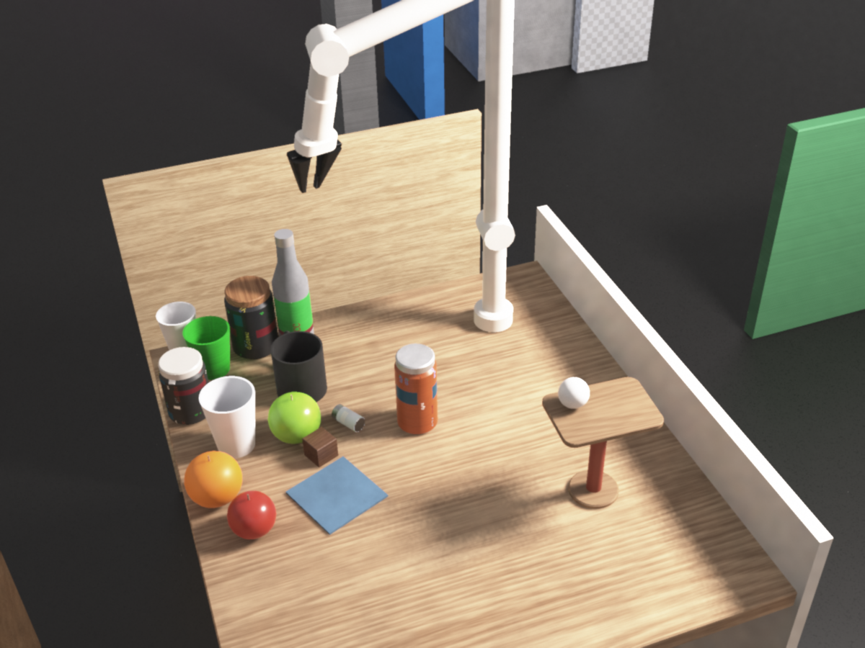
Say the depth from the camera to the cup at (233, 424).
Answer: The cup at (233, 424) sits about 1.55 meters away.
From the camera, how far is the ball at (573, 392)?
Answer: 1.41 meters.
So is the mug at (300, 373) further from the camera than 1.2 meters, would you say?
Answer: Yes
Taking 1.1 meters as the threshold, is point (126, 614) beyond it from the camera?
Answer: Yes
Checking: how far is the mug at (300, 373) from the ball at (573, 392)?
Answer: About 0.47 meters, straight-line.
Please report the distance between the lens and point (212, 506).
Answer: Looks like 1.50 meters.
